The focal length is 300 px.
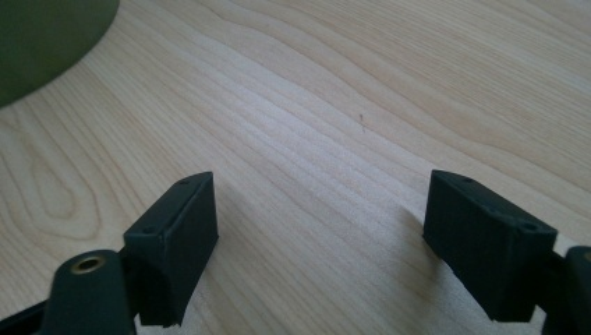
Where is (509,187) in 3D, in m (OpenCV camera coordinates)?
(0.080, 0.008, 0.112)

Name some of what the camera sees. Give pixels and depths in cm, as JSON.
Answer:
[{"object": "bucket", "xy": [42, 35], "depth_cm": 13.1}]

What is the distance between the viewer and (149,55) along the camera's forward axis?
0.150m

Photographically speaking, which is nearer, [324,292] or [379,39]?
[324,292]

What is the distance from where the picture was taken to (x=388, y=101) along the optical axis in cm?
13.3

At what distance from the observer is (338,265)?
98mm

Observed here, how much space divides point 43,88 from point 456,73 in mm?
193

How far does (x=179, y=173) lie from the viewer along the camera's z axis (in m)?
0.116

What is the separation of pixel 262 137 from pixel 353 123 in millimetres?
38

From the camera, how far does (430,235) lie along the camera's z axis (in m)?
0.099

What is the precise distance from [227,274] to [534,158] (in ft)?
0.405

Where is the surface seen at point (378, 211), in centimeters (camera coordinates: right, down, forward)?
(3.0, 1.6, 10.8)

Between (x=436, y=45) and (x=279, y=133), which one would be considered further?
(x=436, y=45)

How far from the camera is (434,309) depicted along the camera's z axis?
0.301 ft

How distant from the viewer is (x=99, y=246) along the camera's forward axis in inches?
4.03

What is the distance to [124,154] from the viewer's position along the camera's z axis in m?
0.121

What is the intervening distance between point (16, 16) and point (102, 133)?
0.182 ft

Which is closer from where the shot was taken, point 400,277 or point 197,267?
point 197,267
